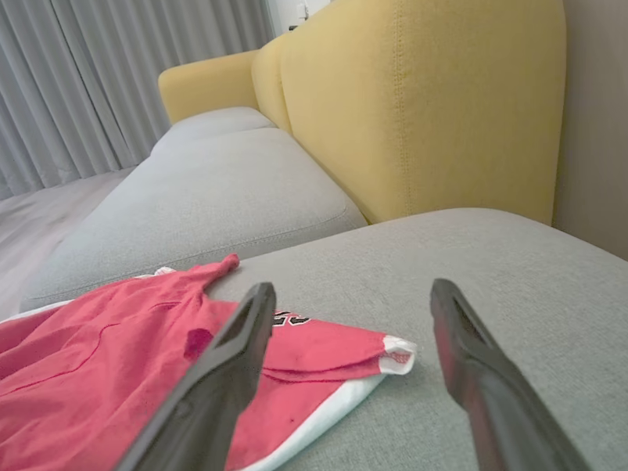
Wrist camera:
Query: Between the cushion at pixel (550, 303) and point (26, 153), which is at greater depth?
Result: point (26, 153)
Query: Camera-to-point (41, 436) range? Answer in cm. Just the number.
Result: 21.9
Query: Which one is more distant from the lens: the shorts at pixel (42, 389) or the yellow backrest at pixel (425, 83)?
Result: yellow backrest
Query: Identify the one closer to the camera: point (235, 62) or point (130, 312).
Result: point (130, 312)
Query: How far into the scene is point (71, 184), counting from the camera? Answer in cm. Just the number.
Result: 328.5
